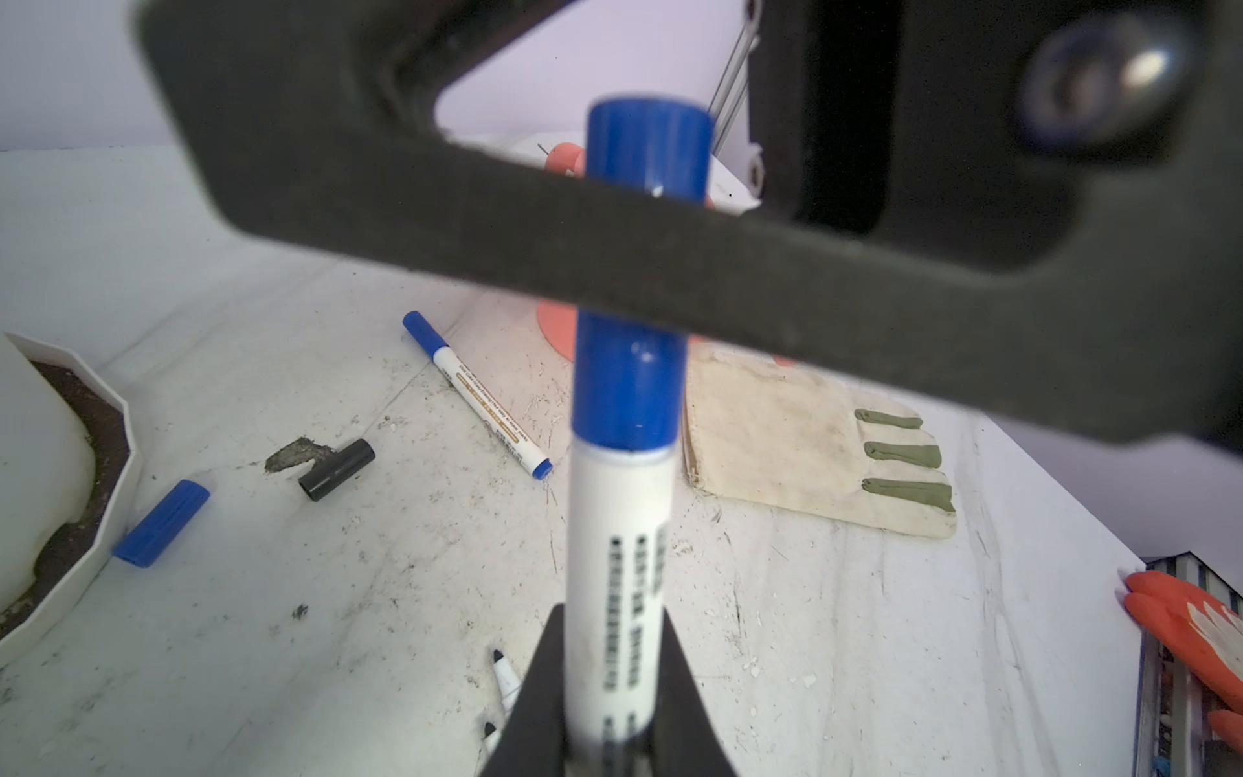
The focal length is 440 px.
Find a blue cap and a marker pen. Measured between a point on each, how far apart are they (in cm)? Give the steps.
Blue cap: pixel (416, 325), depth ≈ 29.0 cm
Marker pen: pixel (489, 411), depth ≈ 27.0 cm
Gap across the image ≈ 7.5 cm
Depth gap = 29.0 − 27.0 = 2.0 cm
Total distance = √(gap across the image² + depth gap²) = √(7.5² + 2.0²) = 7.8 cm
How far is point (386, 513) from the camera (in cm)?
23.2
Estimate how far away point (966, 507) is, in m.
0.38
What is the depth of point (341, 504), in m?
0.23
